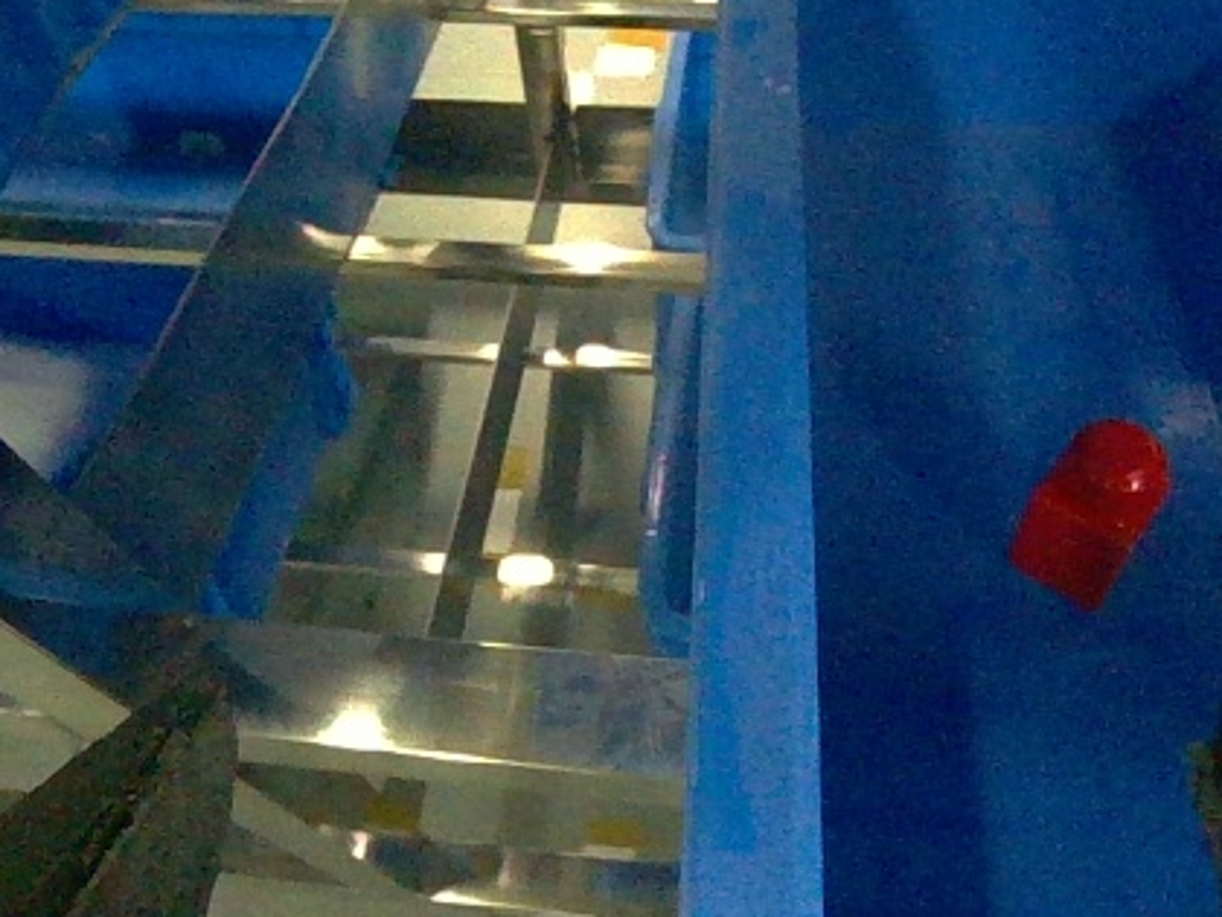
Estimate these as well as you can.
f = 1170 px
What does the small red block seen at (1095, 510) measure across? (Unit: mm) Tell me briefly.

The real width of the small red block seen at (1095, 510) is roughly 31 millimeters.

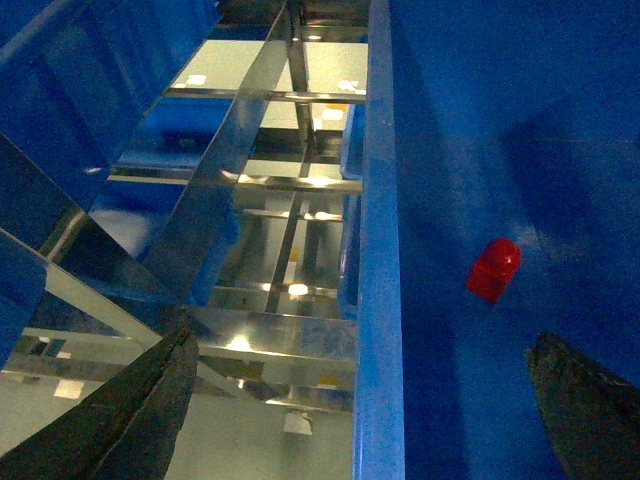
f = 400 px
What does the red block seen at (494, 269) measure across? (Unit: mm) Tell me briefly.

The real width of the red block seen at (494, 269) is roughly 31 millimeters.

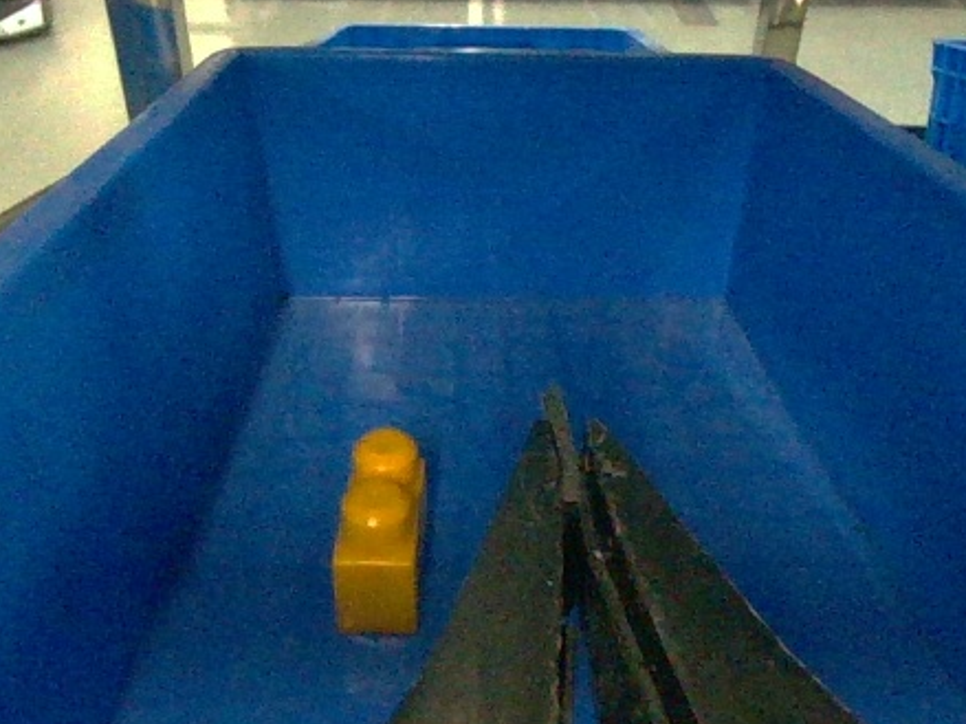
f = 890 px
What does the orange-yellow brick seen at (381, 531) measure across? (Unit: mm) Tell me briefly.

The real width of the orange-yellow brick seen at (381, 531) is roughly 32 millimeters.

